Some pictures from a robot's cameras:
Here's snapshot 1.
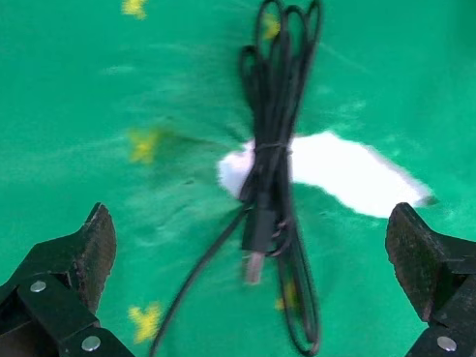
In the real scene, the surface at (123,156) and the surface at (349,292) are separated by five inches, point to point.
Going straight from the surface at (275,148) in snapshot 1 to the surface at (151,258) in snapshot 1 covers three inches.
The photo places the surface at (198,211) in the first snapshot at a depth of seven inches.
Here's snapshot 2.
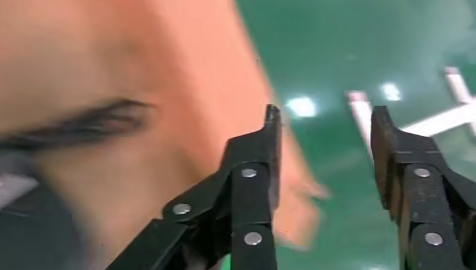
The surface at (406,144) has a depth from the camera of four inches.
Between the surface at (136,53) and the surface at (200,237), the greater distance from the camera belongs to the surface at (136,53).
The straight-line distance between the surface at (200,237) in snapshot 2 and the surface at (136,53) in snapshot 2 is eleven inches.
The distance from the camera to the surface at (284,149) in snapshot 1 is eight inches.
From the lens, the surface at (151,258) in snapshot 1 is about seven inches away.
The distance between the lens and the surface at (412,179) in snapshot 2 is four inches.
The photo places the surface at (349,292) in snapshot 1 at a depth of eight inches.
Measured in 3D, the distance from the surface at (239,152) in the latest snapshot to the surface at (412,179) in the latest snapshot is two inches.
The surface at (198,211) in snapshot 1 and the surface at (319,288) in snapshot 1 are three inches apart.
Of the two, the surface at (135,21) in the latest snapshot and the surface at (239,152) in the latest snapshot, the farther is the surface at (135,21) in the latest snapshot.
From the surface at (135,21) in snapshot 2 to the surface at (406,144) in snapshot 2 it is eleven inches.
